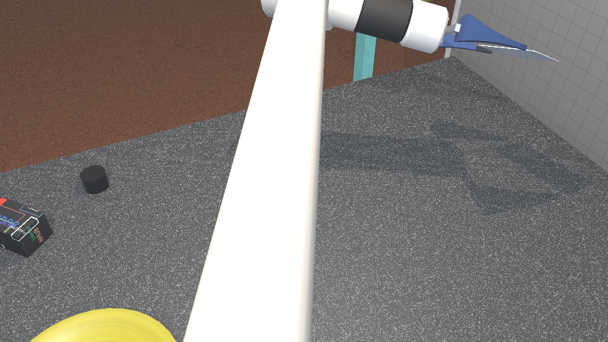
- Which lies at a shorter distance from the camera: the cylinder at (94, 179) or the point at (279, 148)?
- The nearer one is the point at (279, 148).
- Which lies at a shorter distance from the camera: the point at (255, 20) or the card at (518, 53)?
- The nearer one is the card at (518, 53).
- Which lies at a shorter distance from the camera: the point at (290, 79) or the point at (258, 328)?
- The nearer one is the point at (258, 328).
